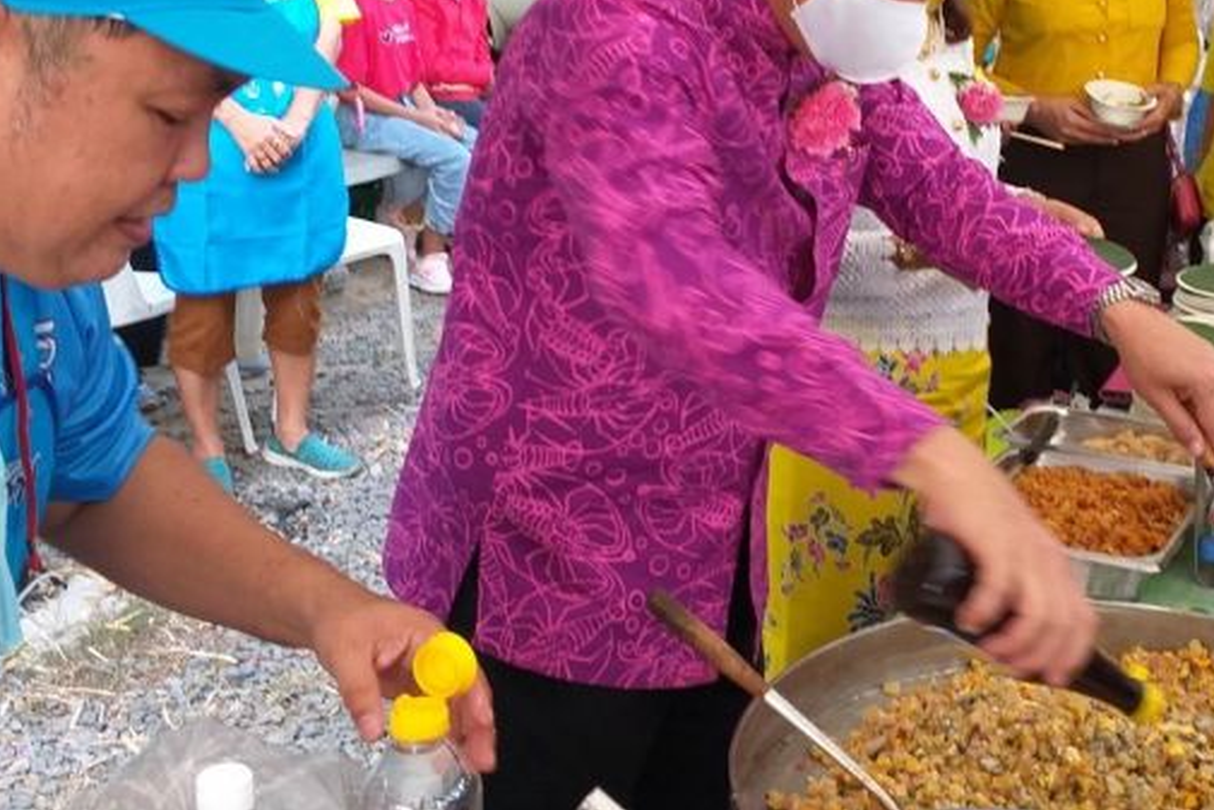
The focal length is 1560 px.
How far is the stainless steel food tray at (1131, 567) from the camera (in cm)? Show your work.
Edges: (1031, 469), (1193, 469)
True span ≈ 20.0 cm
Span in the image = 1193 − 1031 = 162 px
Distance from the camera = focal length × true span / span in the image = 1560 × 20.0 / 162 = 192.6 cm
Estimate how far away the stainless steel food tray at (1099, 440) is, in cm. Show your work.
Edges: (1006, 426), (1180, 444)
True span ≈ 25.9 cm
Span in the image = √((1180 − 1006)² + (444 − 426)²) = 175 px
Distance from the camera = focal length × true span / span in the image = 1560 × 25.9 / 175 = 230.9 cm
